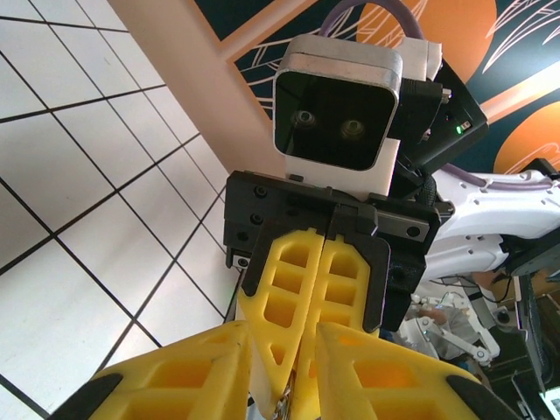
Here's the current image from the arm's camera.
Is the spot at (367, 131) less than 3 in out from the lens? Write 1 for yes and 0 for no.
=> 0
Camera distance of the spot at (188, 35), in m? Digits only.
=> 0.628
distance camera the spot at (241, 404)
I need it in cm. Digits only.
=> 8.1
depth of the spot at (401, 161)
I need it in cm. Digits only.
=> 21.5
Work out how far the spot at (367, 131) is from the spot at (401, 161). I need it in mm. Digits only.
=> 99
